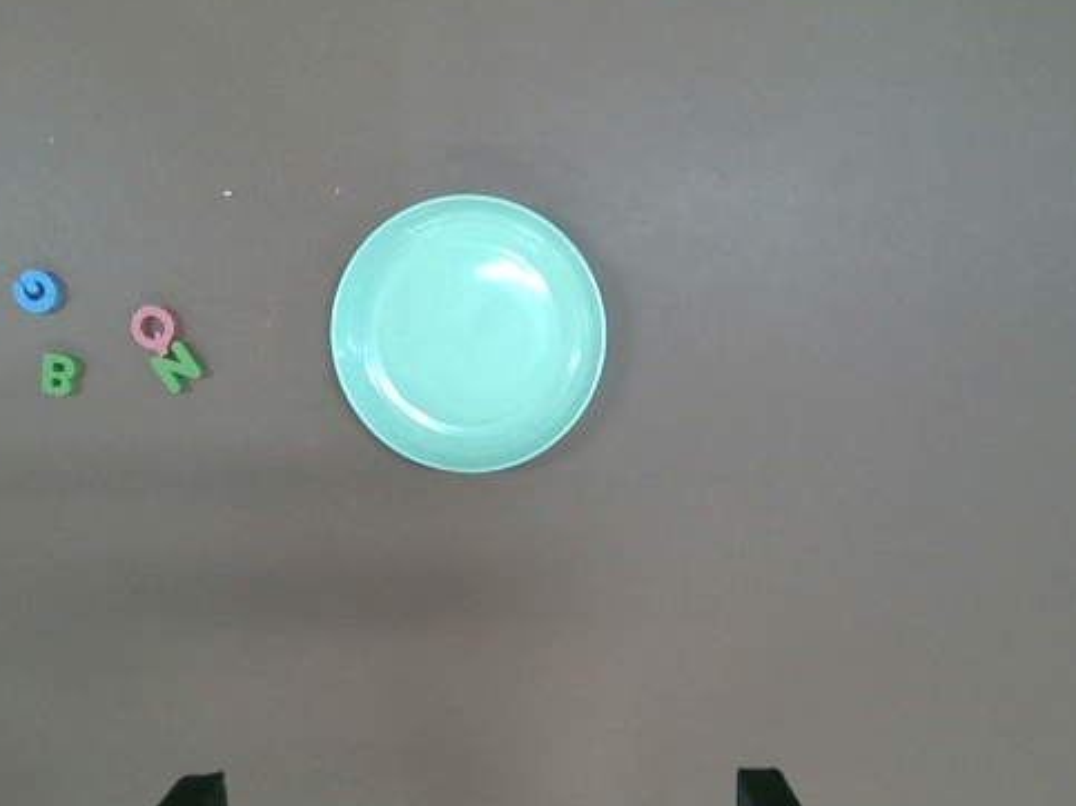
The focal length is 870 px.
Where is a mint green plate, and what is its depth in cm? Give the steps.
Pixel: (468, 312)
Opposite edges: (468, 197), (468, 470)
Size in pixels = 470 - 197 = 273 px
Real size ~ 19.7 cm
Depth = focal length * real size / size in pixels = 870 * 19.7 / 273 = 62.8 cm
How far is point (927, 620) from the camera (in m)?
0.676
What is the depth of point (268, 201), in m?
0.630
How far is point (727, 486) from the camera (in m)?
0.660
